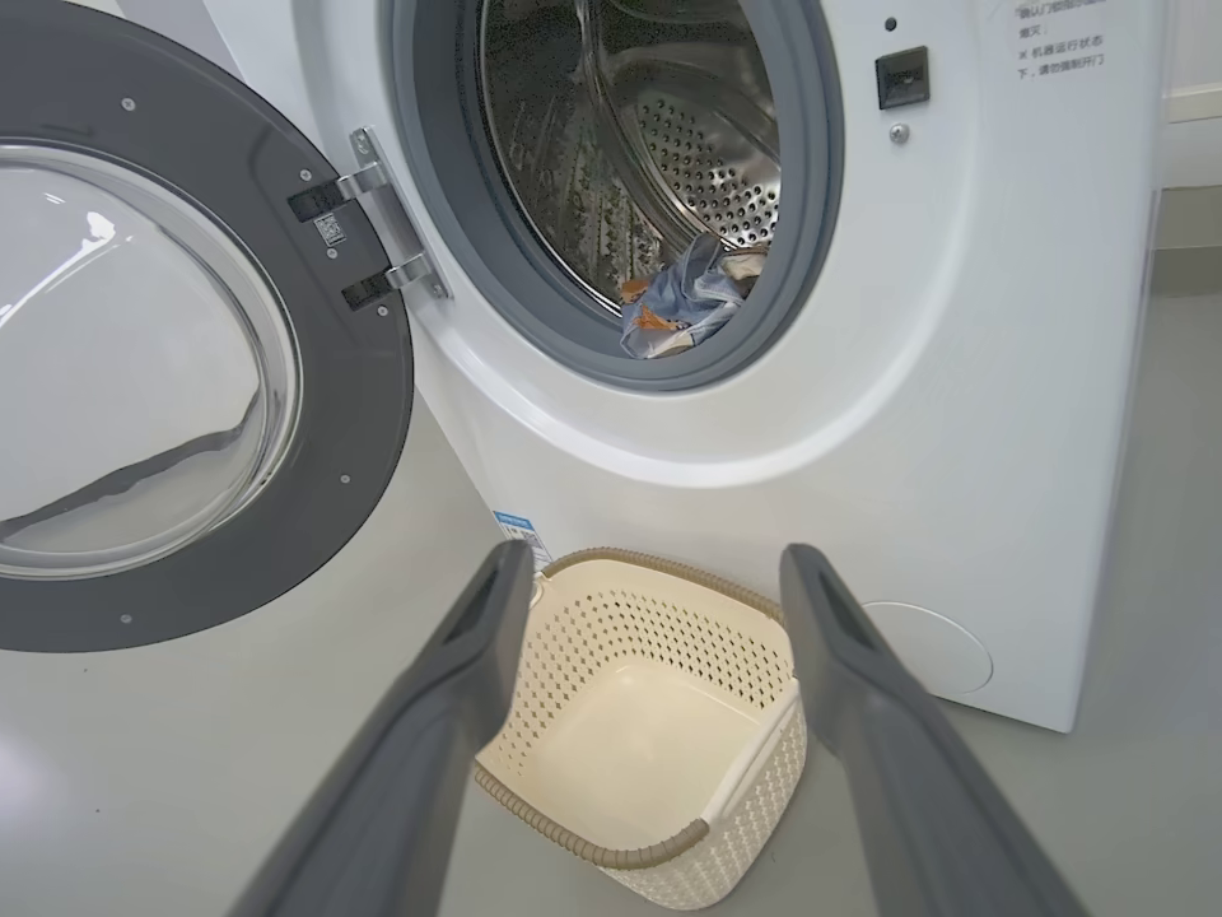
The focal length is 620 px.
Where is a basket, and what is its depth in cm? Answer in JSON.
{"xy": [646, 753], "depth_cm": 54.2}
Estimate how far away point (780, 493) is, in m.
0.413
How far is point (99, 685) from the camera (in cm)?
91.6
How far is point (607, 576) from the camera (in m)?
0.574
